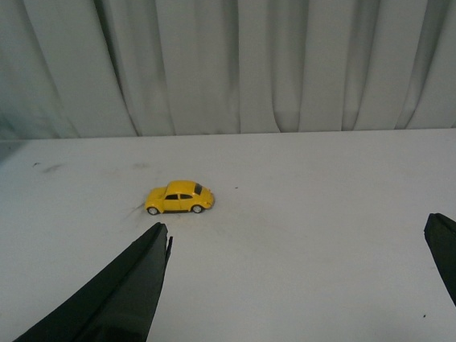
Judging from the image, the toy at (182, 195) is about ten centimetres long.
To fit around the toy at (182, 195), the fingers should spread four centimetres.
The estimated depth of the toy at (182, 195) from the camera is forty-six centimetres.
